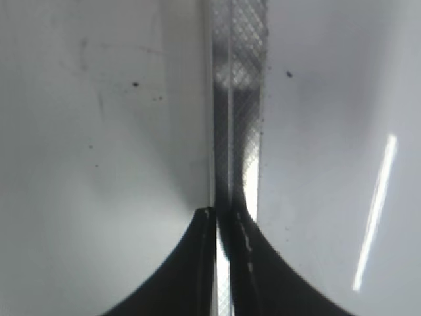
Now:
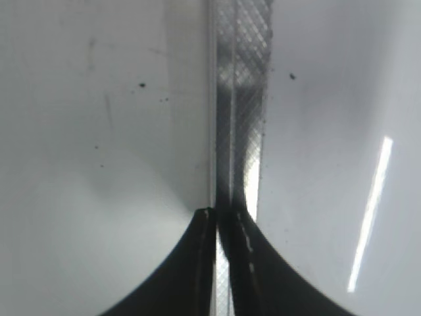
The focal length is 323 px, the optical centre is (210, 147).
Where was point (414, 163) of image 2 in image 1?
[417, 161]
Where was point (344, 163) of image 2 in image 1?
[345, 162]
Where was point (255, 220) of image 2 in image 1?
[255, 219]
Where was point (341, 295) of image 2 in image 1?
[344, 294]
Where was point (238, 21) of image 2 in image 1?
[233, 20]
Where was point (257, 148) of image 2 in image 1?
[256, 147]
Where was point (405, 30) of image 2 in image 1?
[406, 26]
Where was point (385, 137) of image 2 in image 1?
[387, 135]
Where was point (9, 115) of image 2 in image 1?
[9, 116]
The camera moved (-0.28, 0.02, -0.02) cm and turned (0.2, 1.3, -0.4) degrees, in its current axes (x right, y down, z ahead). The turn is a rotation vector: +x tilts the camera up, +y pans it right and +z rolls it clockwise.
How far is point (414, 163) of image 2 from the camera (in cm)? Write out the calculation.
Same point in image 1: (417, 161)
Lens distortion: small
Corrected for the turn = (417, 161) rotated by (-0.2, -1.3, 0.4) degrees = (407, 163)
Disparity in x = 407 − 414 = -7 px, too small to triangulate
Depth by eye ≈ 12.2 cm
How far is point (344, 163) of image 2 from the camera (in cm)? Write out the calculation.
Same point in image 1: (345, 162)
Lens distortion: small
Corrected for the turn = (345, 162) rotated by (-0.2, -1.3, 0.4) degrees = (336, 164)
Disparity in x = 336 − 344 = -8 px, too small to triangulate
Depth by eye ≈ 11.9 cm
